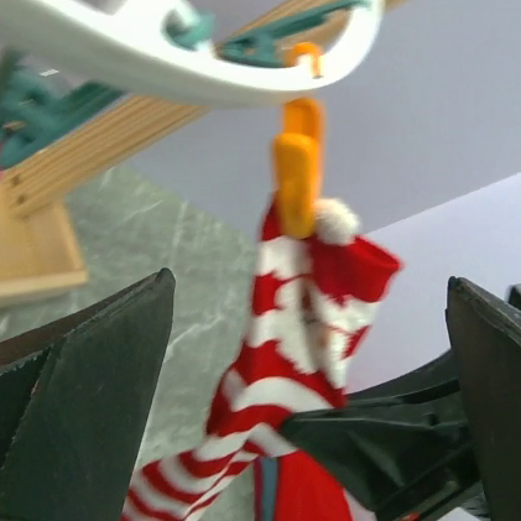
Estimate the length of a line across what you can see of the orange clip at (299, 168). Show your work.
True span ≈ 1.7 cm
Edges: (275, 168), (321, 168)
Apparent span = 321 - 275 = 46 px
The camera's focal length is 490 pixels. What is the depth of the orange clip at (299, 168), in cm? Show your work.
Depth = focal length × true span / apparent span = 490 × 1.7 / 46 = 18.1 cm
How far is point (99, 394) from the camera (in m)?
0.101
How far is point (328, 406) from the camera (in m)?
0.254
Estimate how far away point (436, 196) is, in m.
0.994
